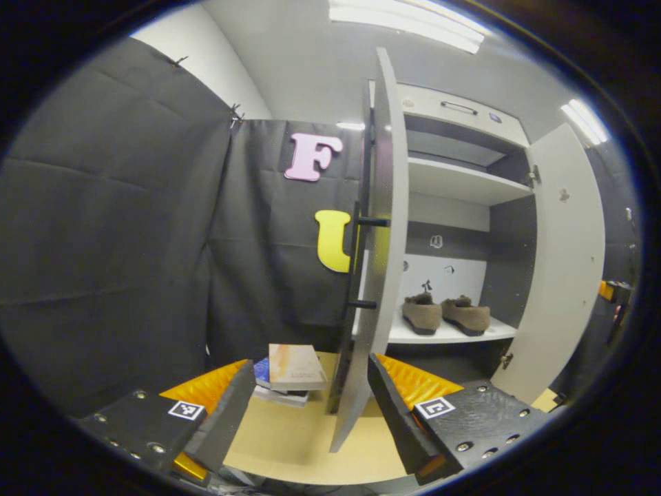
Depth to the spot at pixel x=189, y=109, please. Reply in plain English.
Its depth is about 731mm.
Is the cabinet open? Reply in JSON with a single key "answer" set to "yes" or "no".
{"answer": "yes"}
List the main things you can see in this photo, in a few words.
Cabinet, shoes, books, table, letters, dark curtain, gripper fingers
Order the spot at pixel x=293, y=192 and the grey two-door shoe cabinet located at x=463, y=186 by distance to the camera: which is closest? Reply in plain English.
The closer one is the grey two-door shoe cabinet located at x=463, y=186.
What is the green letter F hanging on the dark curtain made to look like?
The letter F is pink, not green, and it is a plain block-style letter.
